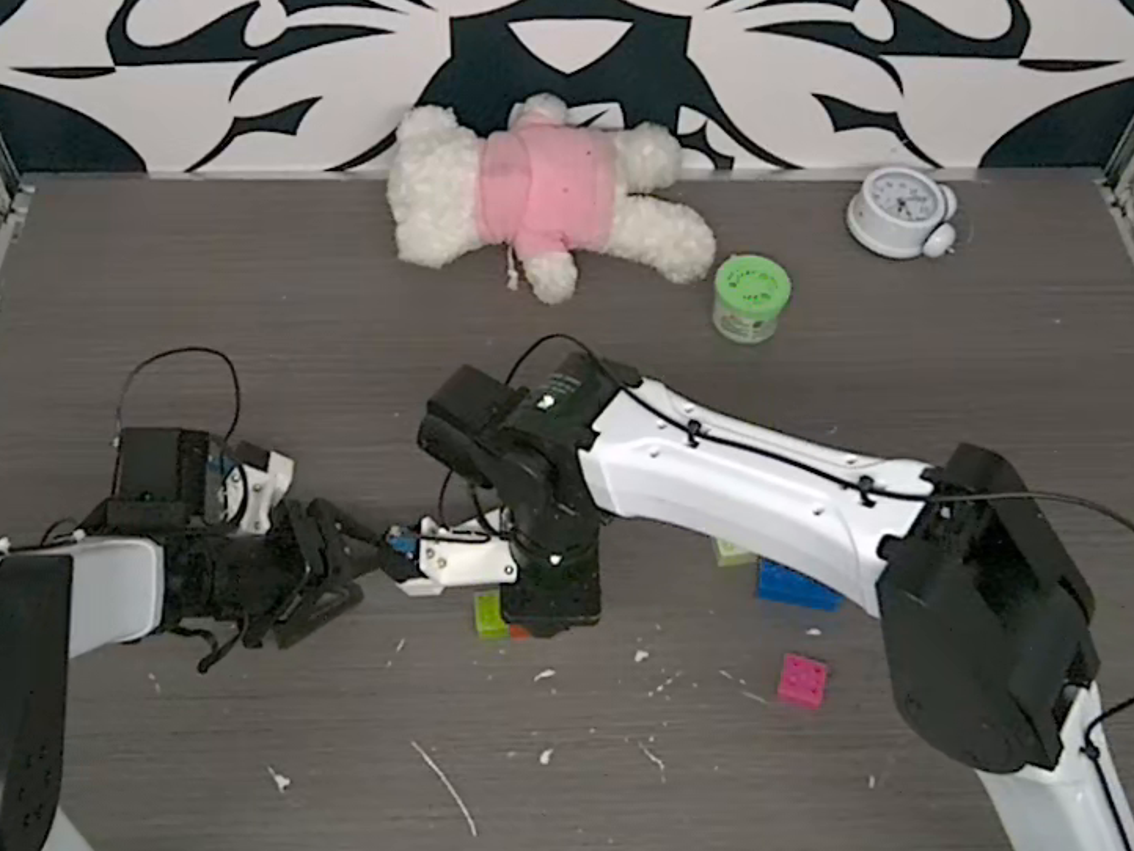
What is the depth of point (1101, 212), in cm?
122.8
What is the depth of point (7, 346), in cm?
114.1
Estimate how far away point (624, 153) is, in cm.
116.3
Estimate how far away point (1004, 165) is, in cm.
127.3
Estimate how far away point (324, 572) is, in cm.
84.3
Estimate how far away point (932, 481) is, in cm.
55.3
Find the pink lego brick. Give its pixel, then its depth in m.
(801, 680), 0.879 m
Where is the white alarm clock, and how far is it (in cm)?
(900, 212), 116.0 cm
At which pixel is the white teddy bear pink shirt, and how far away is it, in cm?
(541, 189), 109.8 cm
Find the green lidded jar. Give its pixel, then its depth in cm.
(749, 291), 107.9 cm
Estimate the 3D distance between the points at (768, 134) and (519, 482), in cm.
68.2
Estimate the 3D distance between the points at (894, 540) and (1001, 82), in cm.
79.7
